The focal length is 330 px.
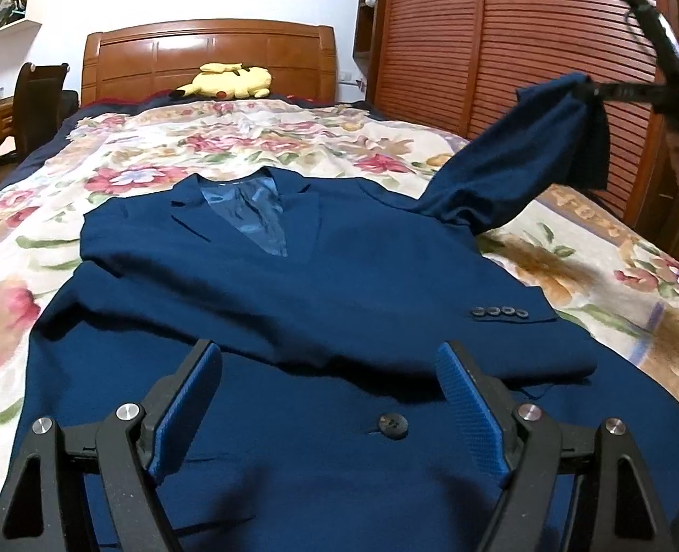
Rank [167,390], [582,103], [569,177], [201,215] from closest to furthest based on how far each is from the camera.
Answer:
[167,390] → [582,103] → [569,177] → [201,215]

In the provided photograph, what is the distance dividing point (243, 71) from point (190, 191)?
3.814 feet

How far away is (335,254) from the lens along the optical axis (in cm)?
31.5

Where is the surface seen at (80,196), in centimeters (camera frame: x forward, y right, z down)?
(39.4, -40.8, -12.1)

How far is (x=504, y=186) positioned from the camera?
0.323m

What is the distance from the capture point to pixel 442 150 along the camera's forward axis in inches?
27.78

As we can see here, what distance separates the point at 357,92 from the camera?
1.666 m

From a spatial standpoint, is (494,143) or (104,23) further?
(104,23)

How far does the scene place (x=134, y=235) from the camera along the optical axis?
25.4 cm

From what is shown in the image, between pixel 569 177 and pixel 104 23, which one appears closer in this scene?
pixel 569 177

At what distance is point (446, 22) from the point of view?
90.2 centimetres

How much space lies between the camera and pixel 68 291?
19.2 centimetres

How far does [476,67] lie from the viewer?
2.784ft

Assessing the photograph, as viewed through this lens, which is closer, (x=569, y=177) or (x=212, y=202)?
(x=569, y=177)

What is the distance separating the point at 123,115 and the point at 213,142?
639 millimetres

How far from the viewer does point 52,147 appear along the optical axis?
2.218ft

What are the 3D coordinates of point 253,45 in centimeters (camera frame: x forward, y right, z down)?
(130.2, -41.7, -113.1)

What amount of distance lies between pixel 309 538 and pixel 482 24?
4.009 feet

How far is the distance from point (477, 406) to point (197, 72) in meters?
1.682

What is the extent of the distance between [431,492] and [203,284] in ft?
0.610

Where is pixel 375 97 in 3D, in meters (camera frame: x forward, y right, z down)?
(1.414, 0.181, -0.845)

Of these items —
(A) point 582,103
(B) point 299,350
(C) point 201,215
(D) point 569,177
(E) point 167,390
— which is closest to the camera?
(E) point 167,390

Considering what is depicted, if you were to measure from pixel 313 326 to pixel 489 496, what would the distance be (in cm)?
14.2
